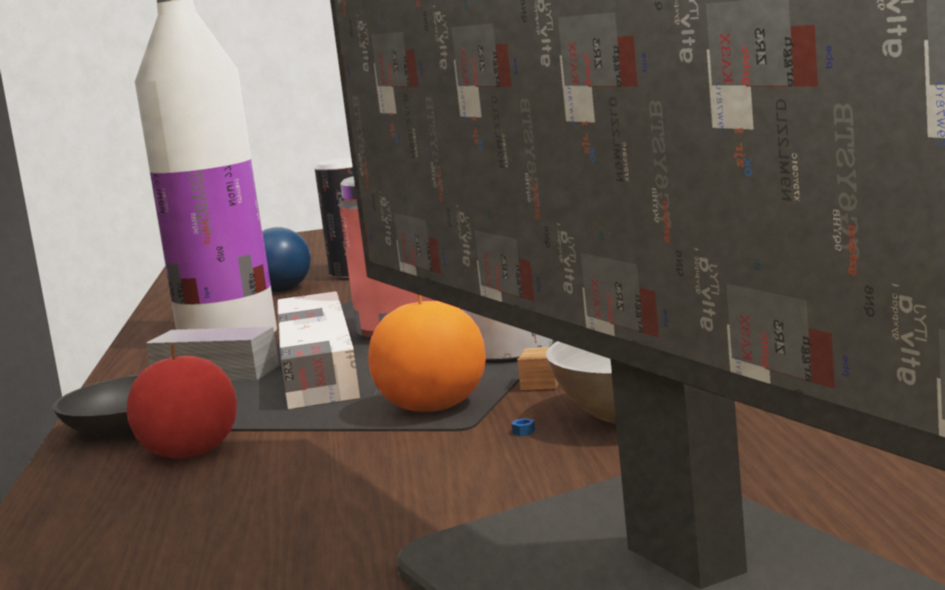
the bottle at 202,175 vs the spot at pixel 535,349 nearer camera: The spot at pixel 535,349
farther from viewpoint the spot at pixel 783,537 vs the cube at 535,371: The cube at 535,371
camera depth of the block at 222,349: 39.3 inches
